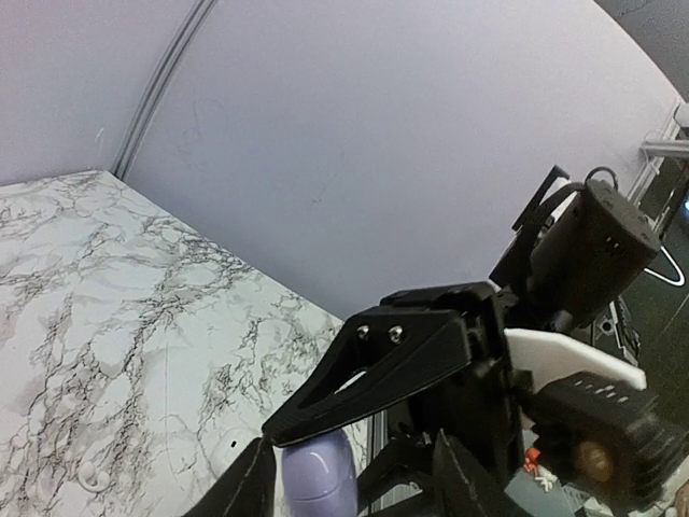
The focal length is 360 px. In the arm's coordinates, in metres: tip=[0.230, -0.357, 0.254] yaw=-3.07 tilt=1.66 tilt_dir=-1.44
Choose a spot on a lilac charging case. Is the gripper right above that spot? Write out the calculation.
Lilac charging case: pixel (319, 474)
Where the gripper would land: (310, 497)
Gap right in the picture: about 0.001 m
Gap up in the picture: about 0.007 m
Picture right, in the arm's axes = (cos(yaw), sin(yaw)) = (cos(-3.07), sin(-3.07)) = (-0.997, -0.072)
Picture up, in the arm's axes = (-sin(yaw), cos(yaw)) = (0.072, -0.997)
Move = gap right * picture right + gap up * picture up = 0.001 * (-0.997, -0.072) + 0.007 * (0.072, -0.997) = (0.000, -0.007) m
New position = tip + move = (0.230, -0.357) + (0.000, -0.007) = (0.230, -0.364) m
Length of the move = sqrt(0.000^2 + (-0.007)^2) = 0.007 m
Lined up (within 0.02 m)? 0.007 < 0.02, so yes
